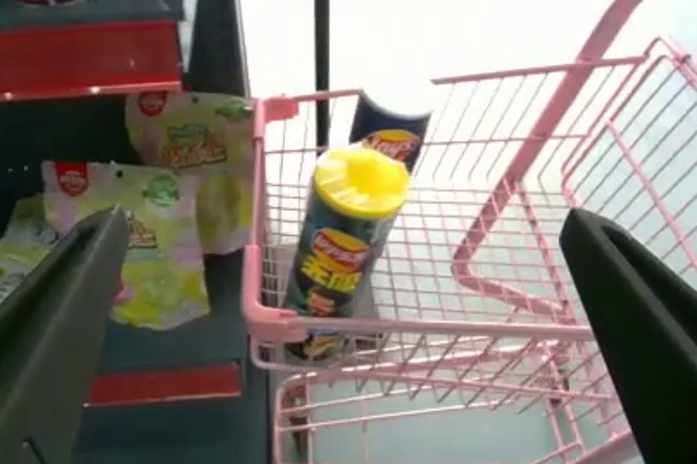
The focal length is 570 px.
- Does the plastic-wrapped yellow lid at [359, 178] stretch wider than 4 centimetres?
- yes
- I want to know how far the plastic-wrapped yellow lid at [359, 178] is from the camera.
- Maybe 396 millimetres.
